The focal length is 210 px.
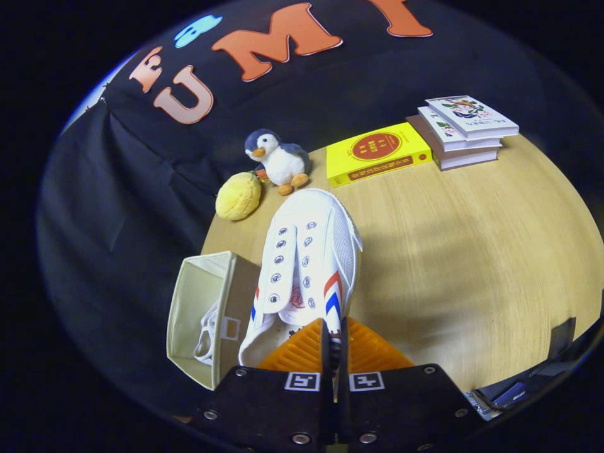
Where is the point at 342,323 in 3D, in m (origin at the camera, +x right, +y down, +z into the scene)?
(0.025, 0.073, 0.120)

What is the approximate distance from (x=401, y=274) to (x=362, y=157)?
13.27 inches

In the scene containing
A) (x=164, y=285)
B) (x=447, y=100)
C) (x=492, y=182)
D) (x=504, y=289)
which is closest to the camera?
(x=504, y=289)

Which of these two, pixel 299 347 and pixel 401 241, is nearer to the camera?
pixel 299 347

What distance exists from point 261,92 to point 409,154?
0.573 metres

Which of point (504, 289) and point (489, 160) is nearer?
point (504, 289)

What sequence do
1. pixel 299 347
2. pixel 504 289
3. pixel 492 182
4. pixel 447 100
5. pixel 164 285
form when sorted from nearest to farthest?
1. pixel 299 347
2. pixel 504 289
3. pixel 492 182
4. pixel 447 100
5. pixel 164 285

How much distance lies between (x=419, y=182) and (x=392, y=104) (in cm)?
39.4

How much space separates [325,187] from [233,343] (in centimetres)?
45.7

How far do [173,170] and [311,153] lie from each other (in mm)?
767

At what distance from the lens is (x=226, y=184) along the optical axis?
61.1 centimetres

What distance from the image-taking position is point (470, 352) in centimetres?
16.2

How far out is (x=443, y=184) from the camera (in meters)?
0.350

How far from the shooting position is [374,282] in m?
0.322

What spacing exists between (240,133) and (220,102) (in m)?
0.195

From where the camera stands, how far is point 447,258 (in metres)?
0.271

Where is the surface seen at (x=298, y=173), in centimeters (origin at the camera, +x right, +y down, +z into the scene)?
(-1.3, -17.4, 57.4)

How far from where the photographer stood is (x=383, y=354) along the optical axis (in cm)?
8.1

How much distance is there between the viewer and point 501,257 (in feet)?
0.693

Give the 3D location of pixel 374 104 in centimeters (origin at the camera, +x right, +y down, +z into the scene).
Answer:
(22.0, -47.8, 54.8)

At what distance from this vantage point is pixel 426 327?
9.00 inches

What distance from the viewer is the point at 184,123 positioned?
2.423 feet

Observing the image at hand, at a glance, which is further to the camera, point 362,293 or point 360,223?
point 360,223
